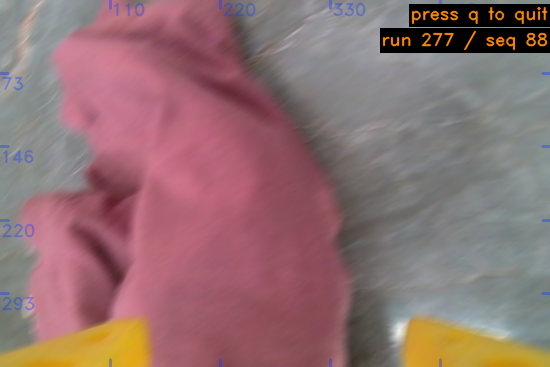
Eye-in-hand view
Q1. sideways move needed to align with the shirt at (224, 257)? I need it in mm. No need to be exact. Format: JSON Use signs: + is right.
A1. {"right_mm": -17}

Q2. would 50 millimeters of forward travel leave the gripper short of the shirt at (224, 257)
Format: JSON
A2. {"answer": false}

